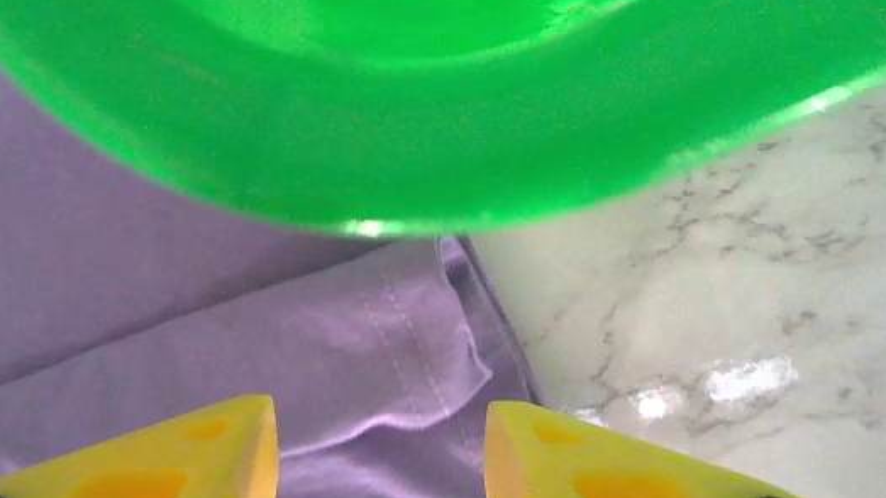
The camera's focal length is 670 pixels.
To aim at the green basket at 344,102, where should the TCP go, across and up or down? In mm, please.
5 to the left, 46 up
Where along the depth axis is the purple t-shirt at 344,390, counting from the camera? In mm, please.
186
What lateral offset separates the purple t-shirt at 344,390 from the gripper's fingertips? In mm, please.
11 to the left
how far ahead along the gripper direction is the green basket at 344,102
In mm, please.
7
